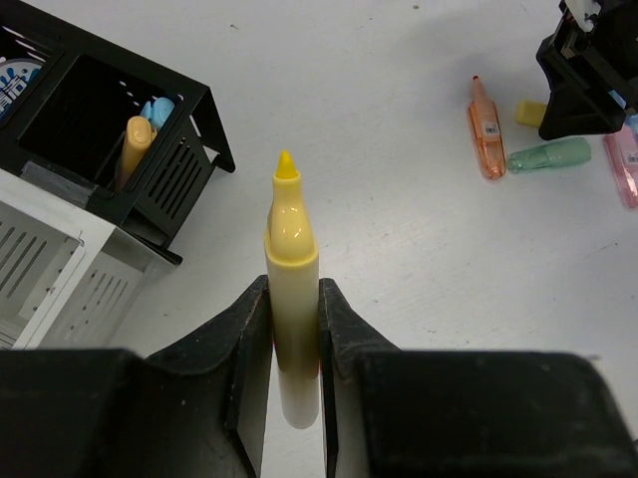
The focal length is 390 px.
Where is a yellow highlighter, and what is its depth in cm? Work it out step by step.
Location: (289, 238)
Endpoints: (269, 292), (318, 287)
Apparent size = sqrt((318 - 269)^2 + (292 - 287)^2) = 49 px
Real size ≈ 1.4 cm
Depth = focal length * real size / apparent size = 390 * 1.4 / 49 = 11.1 cm
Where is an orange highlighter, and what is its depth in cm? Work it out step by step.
Location: (483, 117)
Endpoints: (473, 129), (498, 124)
Apparent size = sqrt((498 - 473)^2 + (129 - 124)^2) = 25 px
Real size ≈ 2.5 cm
Depth = focal length * real size / apparent size = 390 * 2.5 / 25 = 39.0 cm
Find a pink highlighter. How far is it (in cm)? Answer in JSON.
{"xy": [621, 144], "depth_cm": 39.6}
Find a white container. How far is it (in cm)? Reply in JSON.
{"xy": [74, 271], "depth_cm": 22.2}
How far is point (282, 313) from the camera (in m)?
0.11
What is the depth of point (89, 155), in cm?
30.5
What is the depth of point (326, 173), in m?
0.39
